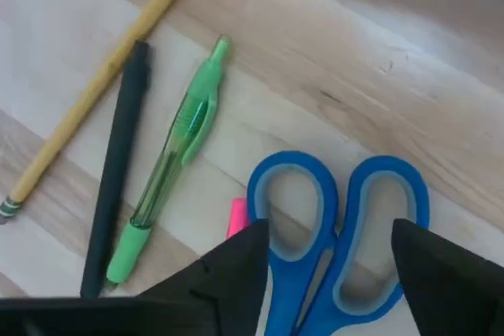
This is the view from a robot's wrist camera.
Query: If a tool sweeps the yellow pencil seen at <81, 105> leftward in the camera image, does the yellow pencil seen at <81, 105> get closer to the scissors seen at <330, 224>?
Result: no
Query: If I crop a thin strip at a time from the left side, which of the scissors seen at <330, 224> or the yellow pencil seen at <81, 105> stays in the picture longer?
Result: the scissors
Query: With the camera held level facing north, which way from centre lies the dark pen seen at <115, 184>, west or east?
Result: west
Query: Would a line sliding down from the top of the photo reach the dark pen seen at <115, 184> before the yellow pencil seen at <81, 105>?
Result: no
